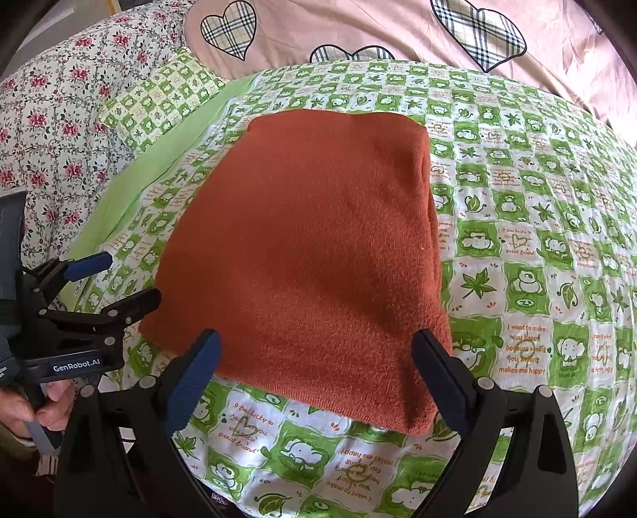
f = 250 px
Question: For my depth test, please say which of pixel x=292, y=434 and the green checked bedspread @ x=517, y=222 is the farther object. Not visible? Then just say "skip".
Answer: The green checked bedspread @ x=517, y=222

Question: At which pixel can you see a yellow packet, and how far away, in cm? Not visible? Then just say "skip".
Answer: skip

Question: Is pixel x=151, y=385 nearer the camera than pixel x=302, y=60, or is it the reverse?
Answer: Pixel x=151, y=385

